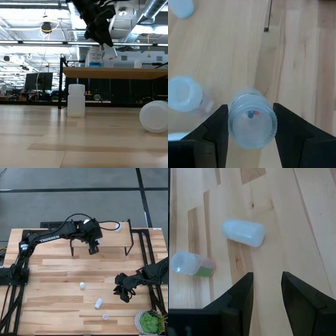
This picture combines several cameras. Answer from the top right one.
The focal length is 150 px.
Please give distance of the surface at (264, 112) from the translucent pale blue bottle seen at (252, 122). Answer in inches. 0.4 in
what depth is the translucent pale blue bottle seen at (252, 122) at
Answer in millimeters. 96 mm
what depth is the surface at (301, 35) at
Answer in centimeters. 37.4 cm
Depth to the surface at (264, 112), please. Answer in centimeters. 9.7 cm
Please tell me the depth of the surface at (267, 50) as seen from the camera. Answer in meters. 0.365 m
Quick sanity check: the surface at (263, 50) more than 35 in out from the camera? No
